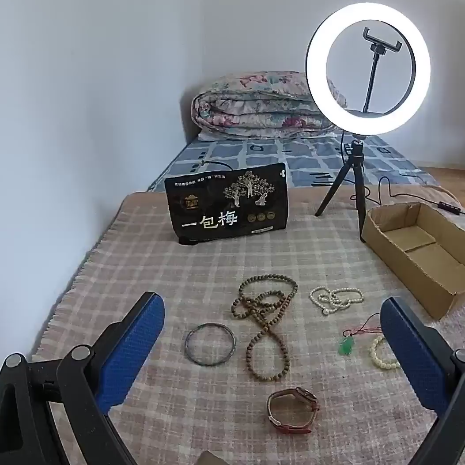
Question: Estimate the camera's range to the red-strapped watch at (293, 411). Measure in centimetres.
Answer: 25.8

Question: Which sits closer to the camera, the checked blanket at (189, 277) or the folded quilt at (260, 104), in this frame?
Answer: checked blanket

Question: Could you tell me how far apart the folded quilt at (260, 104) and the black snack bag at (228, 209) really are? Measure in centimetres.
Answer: 84.6

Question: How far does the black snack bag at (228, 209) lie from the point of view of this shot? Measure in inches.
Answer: 21.0

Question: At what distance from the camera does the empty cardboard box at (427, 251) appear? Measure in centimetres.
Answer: 48.9

